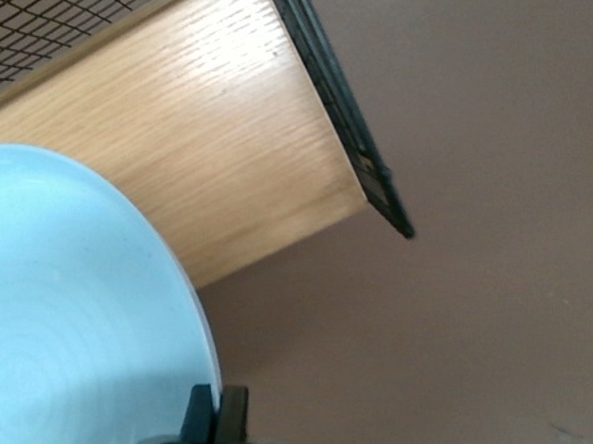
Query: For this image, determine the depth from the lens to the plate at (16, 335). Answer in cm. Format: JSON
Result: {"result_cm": 18.2}
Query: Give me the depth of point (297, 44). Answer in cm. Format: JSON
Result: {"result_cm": 27.5}
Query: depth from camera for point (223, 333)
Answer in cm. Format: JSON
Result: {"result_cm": 48.1}
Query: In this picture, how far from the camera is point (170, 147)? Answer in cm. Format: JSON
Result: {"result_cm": 28.3}
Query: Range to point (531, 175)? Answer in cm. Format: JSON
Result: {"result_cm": 45.6}
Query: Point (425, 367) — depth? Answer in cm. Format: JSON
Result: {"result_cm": 49.4}
